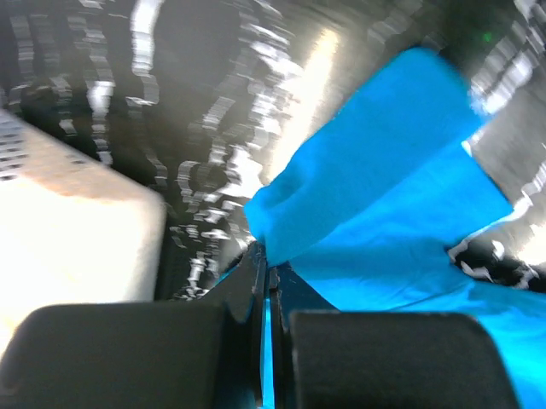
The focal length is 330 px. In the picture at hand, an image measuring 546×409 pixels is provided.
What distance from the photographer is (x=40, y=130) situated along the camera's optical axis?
28.8 centimetres

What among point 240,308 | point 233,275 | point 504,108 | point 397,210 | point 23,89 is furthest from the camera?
point 23,89

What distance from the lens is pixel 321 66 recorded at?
17.9 cm

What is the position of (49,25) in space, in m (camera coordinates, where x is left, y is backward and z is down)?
(0.156, -0.229, -0.127)

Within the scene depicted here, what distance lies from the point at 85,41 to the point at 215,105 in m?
0.103

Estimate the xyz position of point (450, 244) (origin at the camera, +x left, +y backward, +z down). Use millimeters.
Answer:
(-105, -197, 22)

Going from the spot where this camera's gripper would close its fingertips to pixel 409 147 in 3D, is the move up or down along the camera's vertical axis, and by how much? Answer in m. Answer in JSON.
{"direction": "up", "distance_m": 0.049}

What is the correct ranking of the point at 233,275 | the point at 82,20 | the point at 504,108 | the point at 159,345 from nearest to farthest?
the point at 159,345
the point at 233,275
the point at 504,108
the point at 82,20

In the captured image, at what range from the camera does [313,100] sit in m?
0.190

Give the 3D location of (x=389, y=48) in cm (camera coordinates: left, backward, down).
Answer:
(-5.7, -16.3, -7.9)

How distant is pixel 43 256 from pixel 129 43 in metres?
0.145

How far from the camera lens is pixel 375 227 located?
7.61 inches

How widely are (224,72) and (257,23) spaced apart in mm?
35

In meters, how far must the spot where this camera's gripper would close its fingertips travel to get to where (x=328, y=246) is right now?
0.062

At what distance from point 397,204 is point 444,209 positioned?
0.085 ft

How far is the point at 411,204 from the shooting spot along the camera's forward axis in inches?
7.29

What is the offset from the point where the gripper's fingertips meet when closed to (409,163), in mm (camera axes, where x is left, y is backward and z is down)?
(-71, -18, -42)

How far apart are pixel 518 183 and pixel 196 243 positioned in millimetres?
231

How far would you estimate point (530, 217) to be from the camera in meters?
0.178

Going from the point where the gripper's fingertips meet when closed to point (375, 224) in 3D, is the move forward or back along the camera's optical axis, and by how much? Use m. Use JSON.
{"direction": "forward", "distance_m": 0.043}

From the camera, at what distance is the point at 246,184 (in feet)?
0.776

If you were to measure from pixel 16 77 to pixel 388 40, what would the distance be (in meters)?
0.286

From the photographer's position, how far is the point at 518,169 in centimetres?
16.9

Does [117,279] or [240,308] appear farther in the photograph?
[117,279]

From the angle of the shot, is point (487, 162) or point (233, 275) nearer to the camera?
point (233, 275)

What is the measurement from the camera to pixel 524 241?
7.31 inches

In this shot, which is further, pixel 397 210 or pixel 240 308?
pixel 397 210
